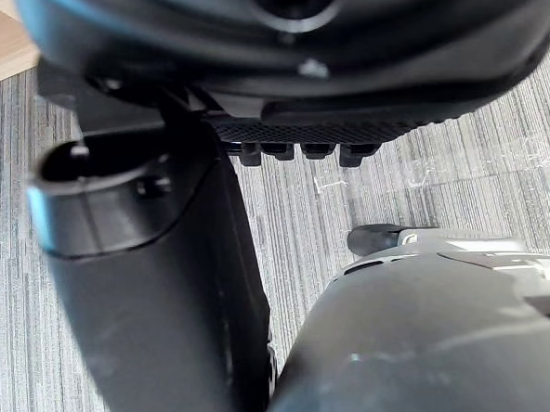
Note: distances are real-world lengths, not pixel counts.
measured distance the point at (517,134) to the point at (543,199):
139 mm
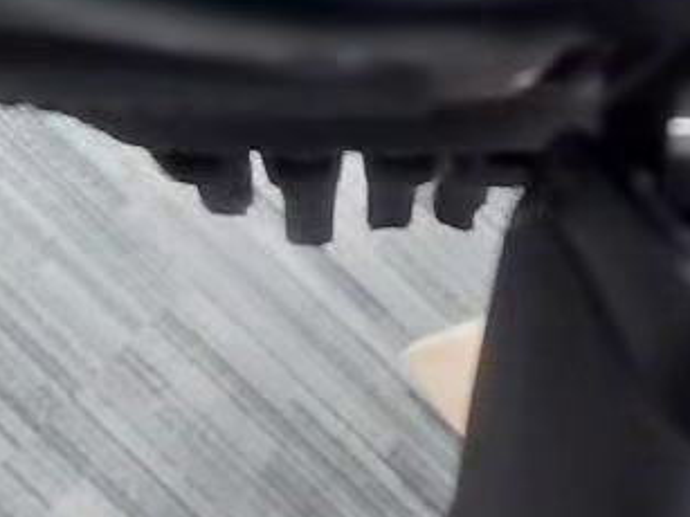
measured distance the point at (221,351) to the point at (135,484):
125 mm
